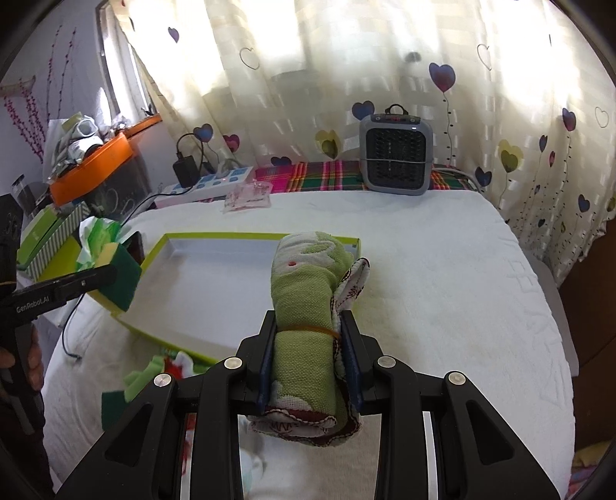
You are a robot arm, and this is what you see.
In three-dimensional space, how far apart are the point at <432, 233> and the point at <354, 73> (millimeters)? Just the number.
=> 318
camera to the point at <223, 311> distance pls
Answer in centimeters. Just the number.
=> 23.9
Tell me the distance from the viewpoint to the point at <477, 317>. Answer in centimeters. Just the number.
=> 19.0
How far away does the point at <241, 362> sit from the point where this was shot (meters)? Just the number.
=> 0.078
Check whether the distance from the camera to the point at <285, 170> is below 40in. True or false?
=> true
